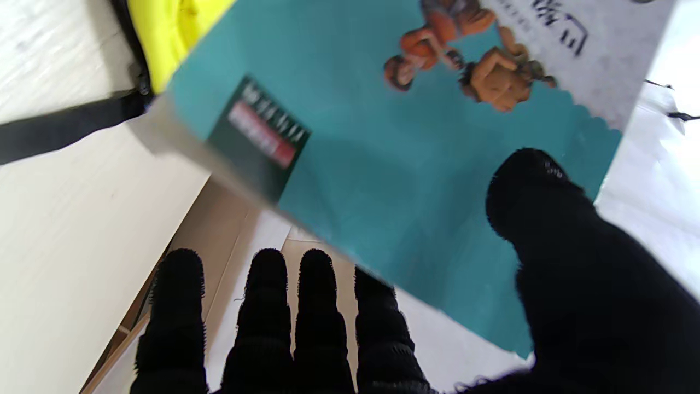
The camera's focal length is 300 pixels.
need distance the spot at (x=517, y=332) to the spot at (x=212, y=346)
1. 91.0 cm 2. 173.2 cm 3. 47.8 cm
3.
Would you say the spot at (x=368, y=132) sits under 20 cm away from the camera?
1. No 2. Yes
2.
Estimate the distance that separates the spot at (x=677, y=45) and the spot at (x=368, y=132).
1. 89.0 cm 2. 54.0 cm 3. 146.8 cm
3.
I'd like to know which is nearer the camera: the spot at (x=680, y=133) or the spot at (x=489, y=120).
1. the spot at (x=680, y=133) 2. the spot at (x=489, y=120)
2.
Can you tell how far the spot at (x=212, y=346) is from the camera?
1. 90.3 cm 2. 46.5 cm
2.
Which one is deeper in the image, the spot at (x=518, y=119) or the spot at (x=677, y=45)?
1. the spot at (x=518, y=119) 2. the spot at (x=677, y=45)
2.
